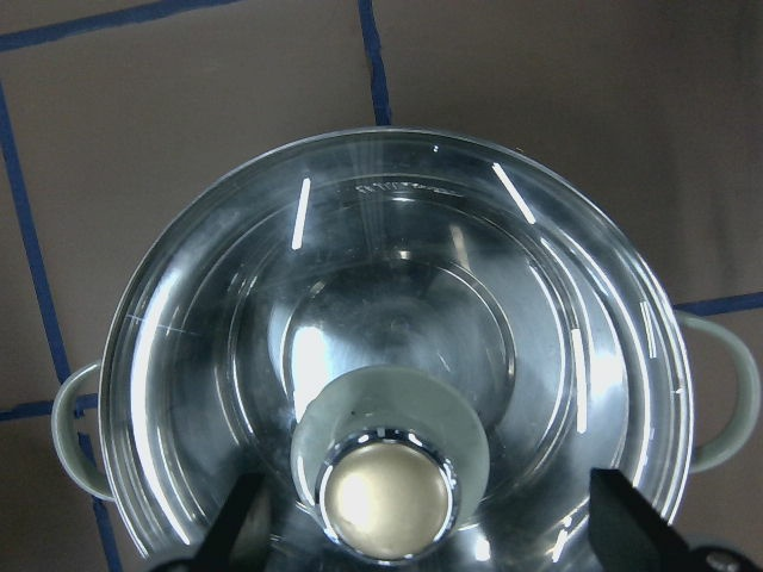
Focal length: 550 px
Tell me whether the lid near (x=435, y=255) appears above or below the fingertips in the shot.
above
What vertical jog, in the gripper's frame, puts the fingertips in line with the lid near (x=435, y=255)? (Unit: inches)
up by 2.3
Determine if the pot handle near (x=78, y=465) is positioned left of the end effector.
yes
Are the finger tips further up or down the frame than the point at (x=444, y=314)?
down
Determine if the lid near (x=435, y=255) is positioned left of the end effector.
no
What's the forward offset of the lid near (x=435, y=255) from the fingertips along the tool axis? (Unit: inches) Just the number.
6.1
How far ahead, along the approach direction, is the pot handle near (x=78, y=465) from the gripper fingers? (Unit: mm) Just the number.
92
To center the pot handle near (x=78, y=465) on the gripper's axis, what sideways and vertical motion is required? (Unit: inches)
left by 6.0, then down by 1.4
